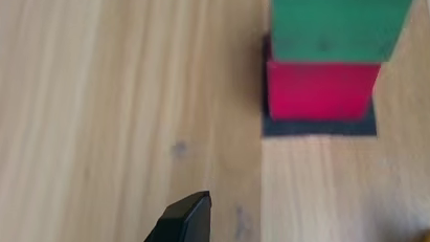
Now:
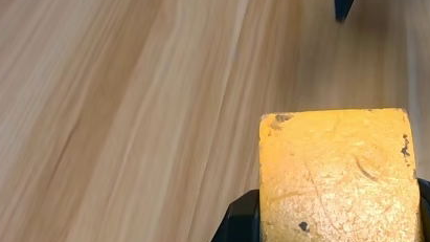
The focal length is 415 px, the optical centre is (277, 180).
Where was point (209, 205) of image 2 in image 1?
[165, 14]
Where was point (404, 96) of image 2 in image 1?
out of view
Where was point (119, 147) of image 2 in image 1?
out of view
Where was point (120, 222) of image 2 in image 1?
[43, 46]
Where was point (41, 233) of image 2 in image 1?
out of view
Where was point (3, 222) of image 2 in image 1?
out of view
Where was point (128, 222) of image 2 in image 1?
[53, 45]
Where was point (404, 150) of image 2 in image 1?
moved
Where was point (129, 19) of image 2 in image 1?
out of view
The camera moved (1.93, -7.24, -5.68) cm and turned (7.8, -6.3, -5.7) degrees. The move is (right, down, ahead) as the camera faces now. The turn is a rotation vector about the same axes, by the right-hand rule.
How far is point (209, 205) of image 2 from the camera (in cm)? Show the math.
In image 1: (165, 14)
Lens distortion: small
With the camera's turn undone = (165, 14) rotated by (-7.8, 6.3, 5.7) degrees = (230, 72)
Shift in y = 72 - 205 = -133 px
Pixels from centre = 72 - 180 = -108 px
Depth = (focal length * move down - pixels from centre * move ahead) / shift = (415 * (-7.24) - (-108) * (-5.68)) / (-133) = (-3004.6 - 613.44) / (-133) = -3618.04 / (-133) = 27.2 cm
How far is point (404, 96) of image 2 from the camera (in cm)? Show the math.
In image 1: out of view, so can't triangulate
Depth ~ 30.2 cm
